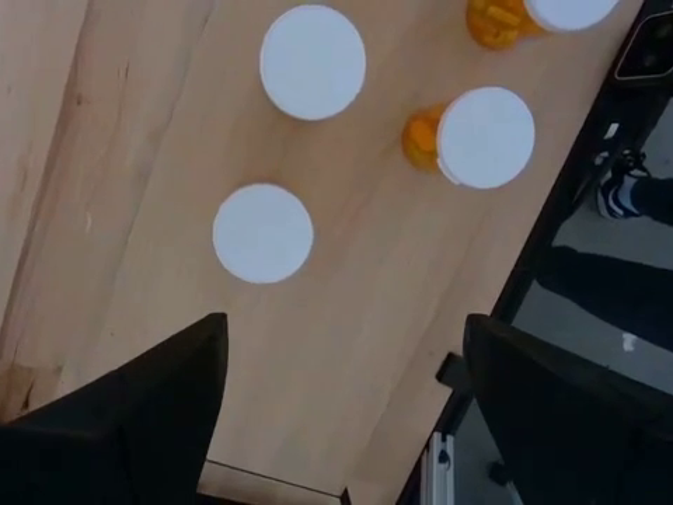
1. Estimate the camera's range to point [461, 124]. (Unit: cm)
20.9 cm
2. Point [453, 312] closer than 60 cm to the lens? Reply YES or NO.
YES
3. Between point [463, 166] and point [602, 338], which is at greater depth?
Point [602, 338]
